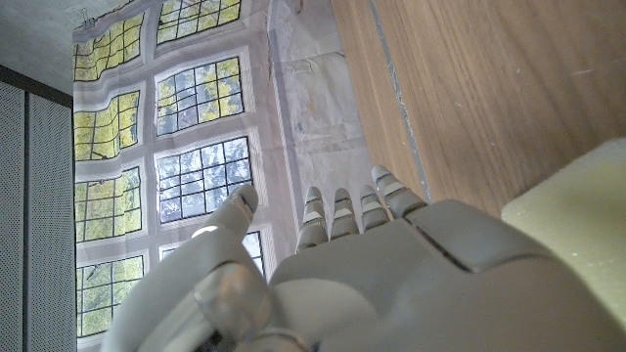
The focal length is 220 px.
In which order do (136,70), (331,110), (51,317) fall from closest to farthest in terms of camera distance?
(331,110) → (136,70) → (51,317)

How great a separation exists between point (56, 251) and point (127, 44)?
0.950 meters

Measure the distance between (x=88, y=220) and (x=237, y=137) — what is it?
500 millimetres

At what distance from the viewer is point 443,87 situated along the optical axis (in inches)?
7.56

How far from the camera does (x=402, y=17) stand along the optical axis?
237 millimetres

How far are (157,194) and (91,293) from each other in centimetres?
30.9

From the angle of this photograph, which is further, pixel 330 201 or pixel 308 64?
pixel 308 64

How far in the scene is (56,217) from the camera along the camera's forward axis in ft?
3.400

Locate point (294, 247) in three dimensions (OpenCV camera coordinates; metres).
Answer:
(-0.032, 0.143, 0.513)

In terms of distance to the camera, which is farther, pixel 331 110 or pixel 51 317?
pixel 51 317

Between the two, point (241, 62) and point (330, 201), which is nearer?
point (330, 201)

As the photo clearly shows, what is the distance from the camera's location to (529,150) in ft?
0.413

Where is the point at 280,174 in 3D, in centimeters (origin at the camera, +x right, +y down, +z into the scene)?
(-7.0, -1.7, 54.6)

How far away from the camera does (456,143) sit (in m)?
0.192

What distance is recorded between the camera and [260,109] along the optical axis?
582 mm

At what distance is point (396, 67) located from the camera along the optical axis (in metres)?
0.279

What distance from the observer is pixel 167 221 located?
0.573 metres

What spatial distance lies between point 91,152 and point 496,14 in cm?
96.8

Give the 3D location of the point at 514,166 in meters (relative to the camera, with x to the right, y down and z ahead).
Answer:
(0.131, -0.009, 0.138)

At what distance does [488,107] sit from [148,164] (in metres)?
0.739

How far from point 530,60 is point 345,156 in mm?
432

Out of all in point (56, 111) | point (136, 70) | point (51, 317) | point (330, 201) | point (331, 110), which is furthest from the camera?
point (56, 111)

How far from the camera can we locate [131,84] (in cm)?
68.0
